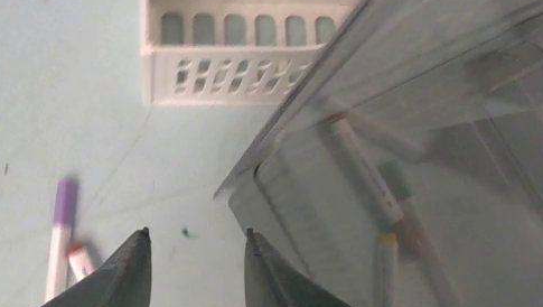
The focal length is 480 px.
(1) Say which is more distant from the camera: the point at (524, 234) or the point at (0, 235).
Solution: the point at (524, 234)
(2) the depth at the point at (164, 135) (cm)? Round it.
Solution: 34 cm
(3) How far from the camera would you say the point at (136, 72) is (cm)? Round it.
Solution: 35 cm
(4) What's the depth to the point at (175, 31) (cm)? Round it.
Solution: 36 cm
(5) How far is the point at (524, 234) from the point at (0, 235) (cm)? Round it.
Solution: 37 cm
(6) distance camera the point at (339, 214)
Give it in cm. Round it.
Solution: 35 cm
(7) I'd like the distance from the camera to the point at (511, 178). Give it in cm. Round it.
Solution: 37 cm
